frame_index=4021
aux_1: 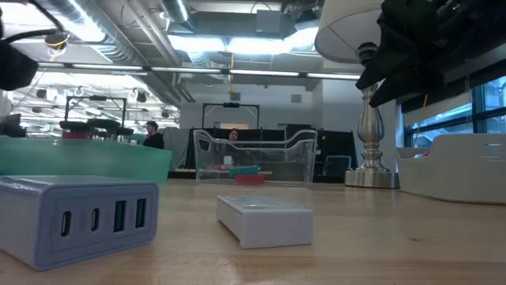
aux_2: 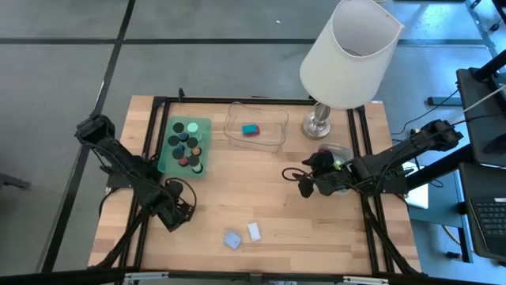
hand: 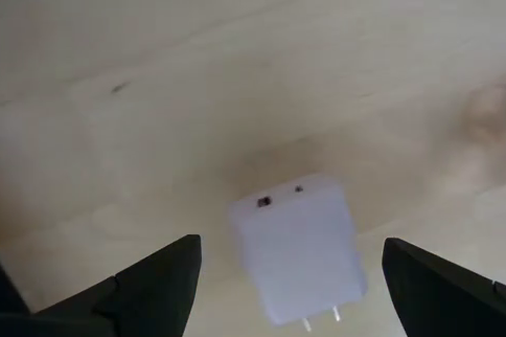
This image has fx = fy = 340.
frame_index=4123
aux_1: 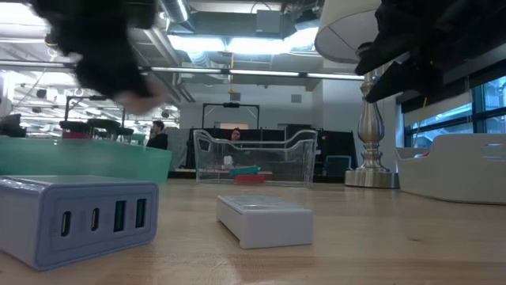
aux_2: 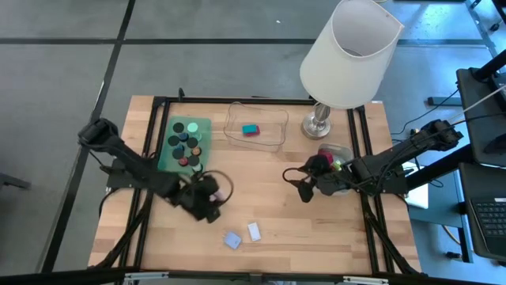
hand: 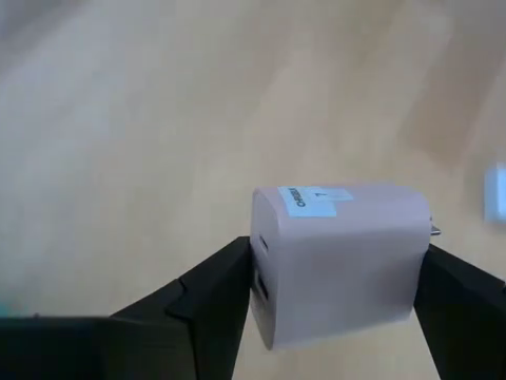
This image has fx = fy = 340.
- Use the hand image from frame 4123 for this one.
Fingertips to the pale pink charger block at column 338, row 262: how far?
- approximately 0.026 m
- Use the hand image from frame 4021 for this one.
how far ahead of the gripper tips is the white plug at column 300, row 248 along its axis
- approximately 0.008 m
